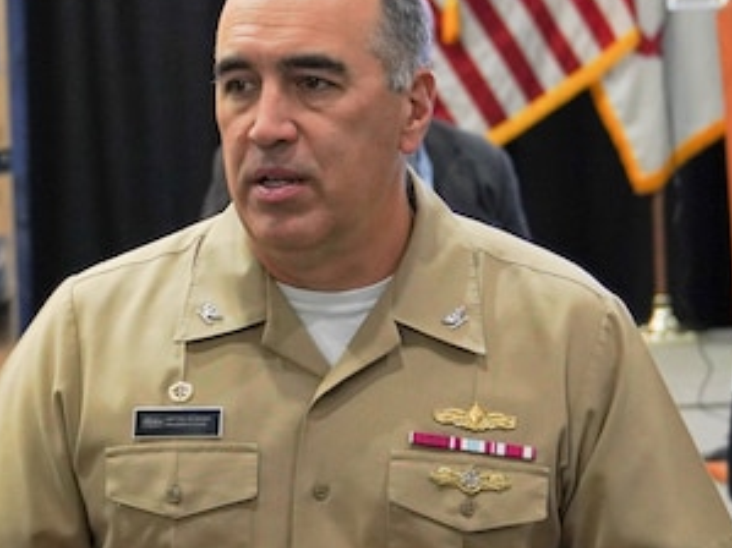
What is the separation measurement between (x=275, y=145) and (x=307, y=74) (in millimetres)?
109

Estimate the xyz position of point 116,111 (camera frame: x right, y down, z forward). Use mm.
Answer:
(-826, -539, 7466)

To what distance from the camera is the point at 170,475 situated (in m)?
2.57

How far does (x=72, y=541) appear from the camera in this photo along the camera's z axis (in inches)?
103

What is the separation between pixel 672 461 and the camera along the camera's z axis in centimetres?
256

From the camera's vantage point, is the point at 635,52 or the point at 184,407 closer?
the point at 184,407

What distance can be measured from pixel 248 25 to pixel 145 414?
1.65ft

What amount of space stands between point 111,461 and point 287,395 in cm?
22

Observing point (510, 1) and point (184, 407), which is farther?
point (510, 1)

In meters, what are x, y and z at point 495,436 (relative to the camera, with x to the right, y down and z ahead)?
(0.15, 0.18, 2.57)

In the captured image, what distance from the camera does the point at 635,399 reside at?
8.48 ft

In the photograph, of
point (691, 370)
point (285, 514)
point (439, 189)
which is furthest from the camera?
point (691, 370)

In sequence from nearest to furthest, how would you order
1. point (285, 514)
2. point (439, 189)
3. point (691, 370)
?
point (285, 514), point (439, 189), point (691, 370)

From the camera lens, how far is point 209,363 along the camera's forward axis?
264 cm

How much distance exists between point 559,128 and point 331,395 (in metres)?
5.28

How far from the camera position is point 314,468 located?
2.57 metres

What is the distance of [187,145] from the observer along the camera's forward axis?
7553 mm

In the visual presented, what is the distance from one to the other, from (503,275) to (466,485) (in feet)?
0.94

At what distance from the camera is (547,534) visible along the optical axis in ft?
8.45

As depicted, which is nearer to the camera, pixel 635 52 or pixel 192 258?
pixel 192 258

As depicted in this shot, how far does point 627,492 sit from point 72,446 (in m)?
0.64

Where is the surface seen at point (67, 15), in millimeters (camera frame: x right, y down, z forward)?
(-979, -847, 7398)

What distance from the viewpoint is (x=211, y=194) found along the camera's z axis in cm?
453
